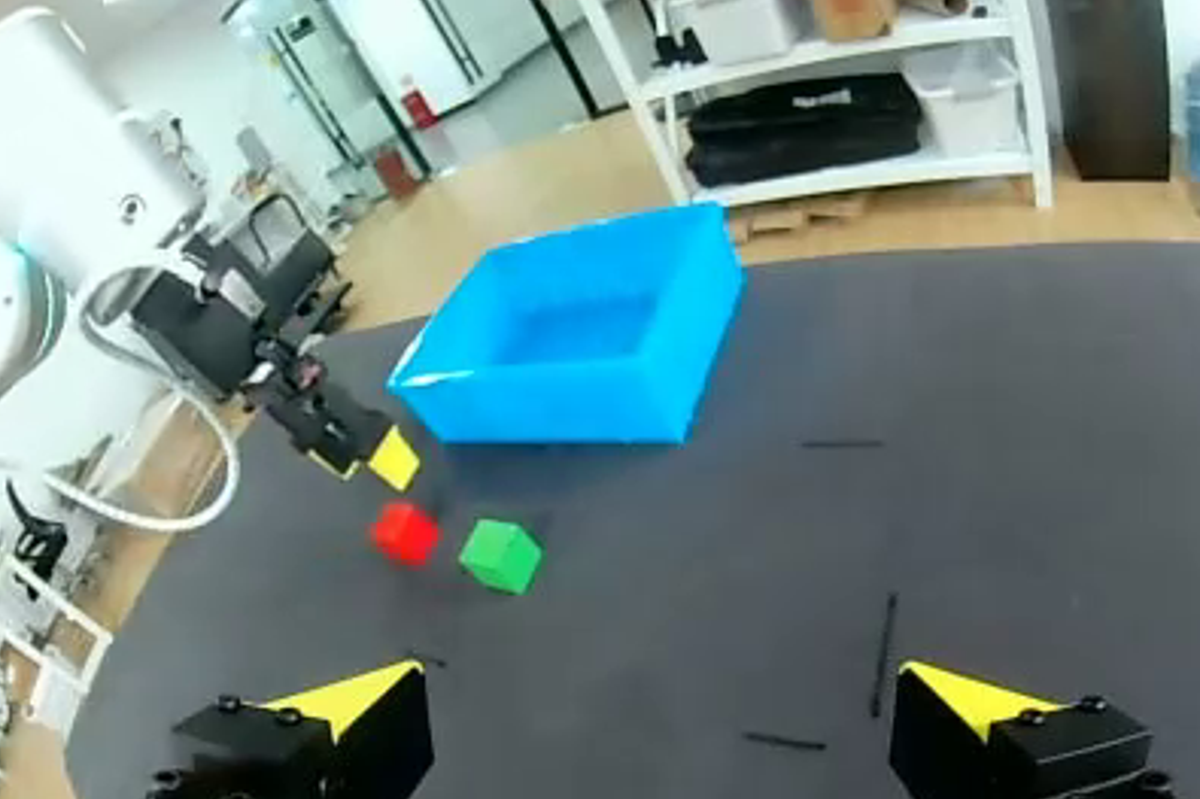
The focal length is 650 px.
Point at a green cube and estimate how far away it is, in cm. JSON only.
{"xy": [505, 557], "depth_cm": 34.9}
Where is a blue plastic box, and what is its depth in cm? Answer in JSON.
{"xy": [578, 335], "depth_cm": 51.0}
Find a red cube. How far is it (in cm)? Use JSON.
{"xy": [402, 533], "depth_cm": 39.8}
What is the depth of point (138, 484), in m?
2.45
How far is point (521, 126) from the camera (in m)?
3.60
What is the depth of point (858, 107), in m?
1.63
